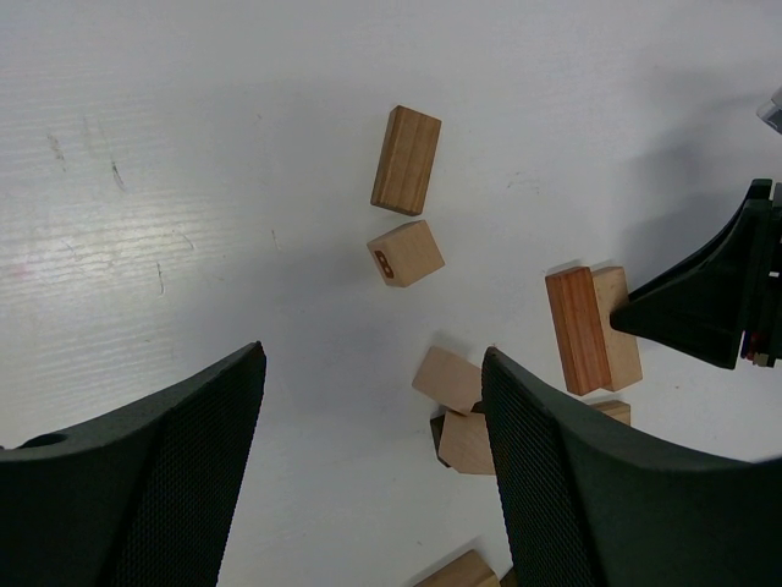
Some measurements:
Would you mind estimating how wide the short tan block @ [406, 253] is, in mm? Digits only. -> 36
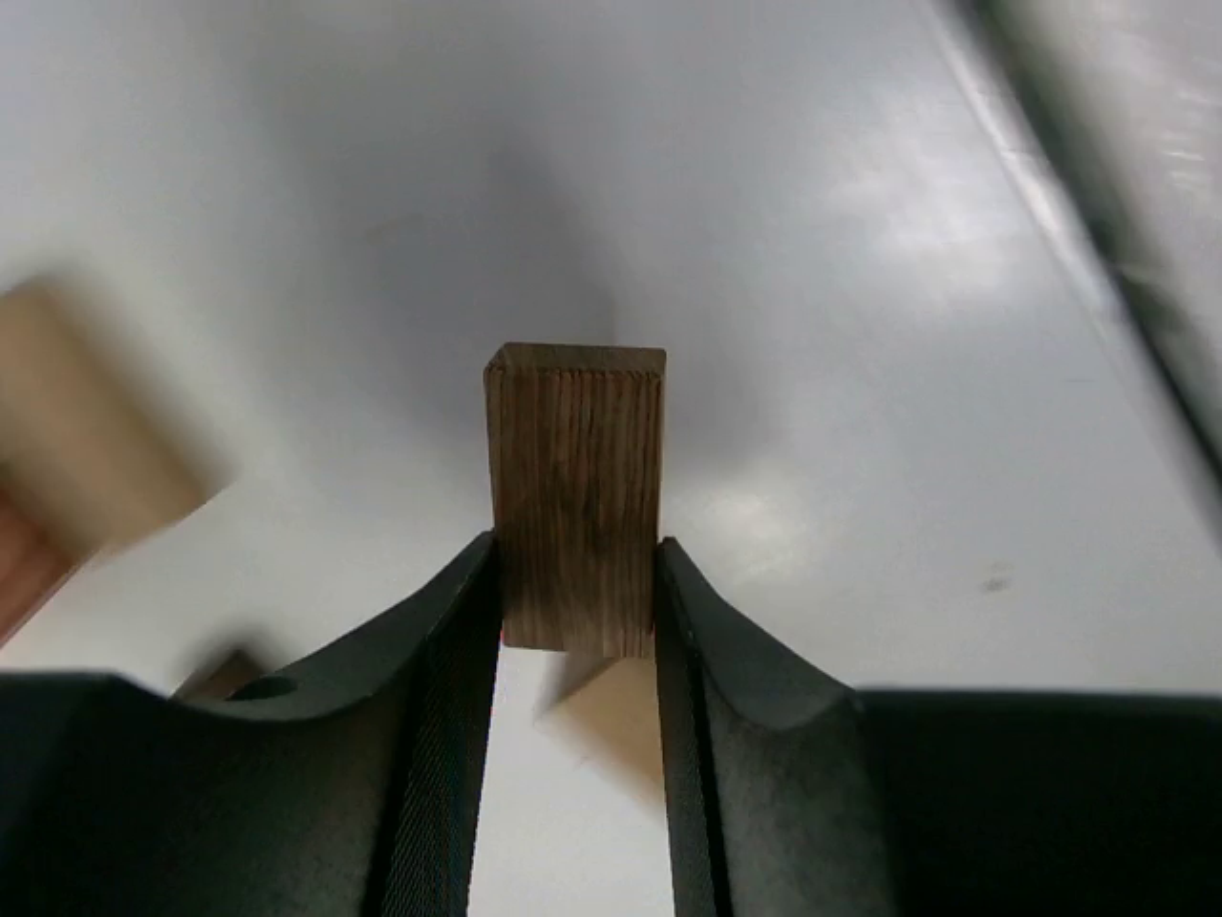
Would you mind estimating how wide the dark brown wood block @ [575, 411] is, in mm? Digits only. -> 28
